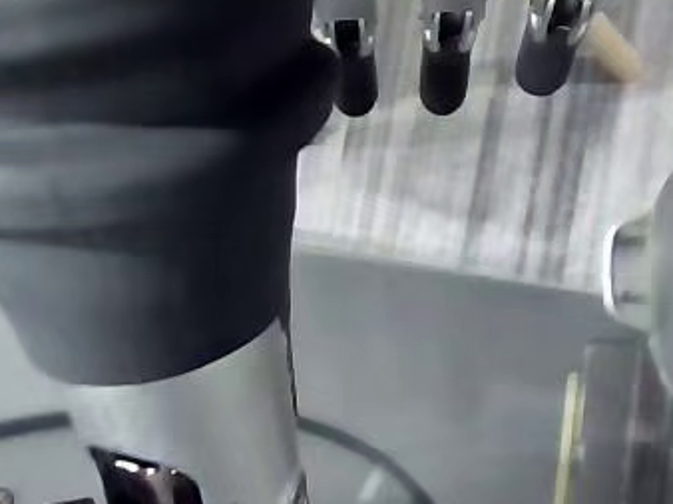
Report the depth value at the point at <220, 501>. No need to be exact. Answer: Somewhere near 7 centimeters.
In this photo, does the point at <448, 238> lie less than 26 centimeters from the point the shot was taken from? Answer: No.
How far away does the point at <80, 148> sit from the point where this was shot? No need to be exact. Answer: The depth is 5 centimeters.
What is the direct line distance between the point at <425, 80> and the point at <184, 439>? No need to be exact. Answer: About 16 centimeters, straight-line.
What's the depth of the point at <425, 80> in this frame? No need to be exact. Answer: The depth is 20 centimeters.
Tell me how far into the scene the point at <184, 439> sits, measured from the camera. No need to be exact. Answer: Roughly 7 centimeters from the viewpoint.
